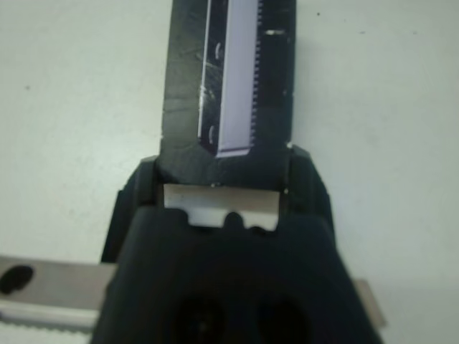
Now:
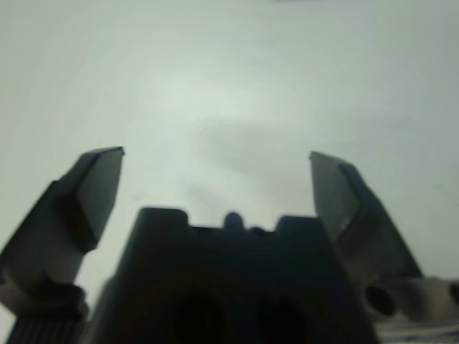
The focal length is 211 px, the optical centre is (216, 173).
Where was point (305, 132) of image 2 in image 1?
out of view
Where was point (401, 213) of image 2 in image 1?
out of view
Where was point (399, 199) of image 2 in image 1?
out of view
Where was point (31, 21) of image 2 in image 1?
out of view
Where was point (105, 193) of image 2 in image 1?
moved
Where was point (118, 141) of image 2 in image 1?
out of view
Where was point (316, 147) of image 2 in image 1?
out of view
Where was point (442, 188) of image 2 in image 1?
out of view
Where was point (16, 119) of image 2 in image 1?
out of view
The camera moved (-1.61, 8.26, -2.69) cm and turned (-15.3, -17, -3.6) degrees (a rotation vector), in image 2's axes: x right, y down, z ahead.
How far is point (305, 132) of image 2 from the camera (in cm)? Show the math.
Match in image 1: out of view, so can't triangulate
Estimated depth ≈ 13.0 cm
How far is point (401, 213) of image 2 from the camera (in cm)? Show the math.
Match in image 1: out of view, so can't triangulate
Estimated depth ≈ 11.3 cm
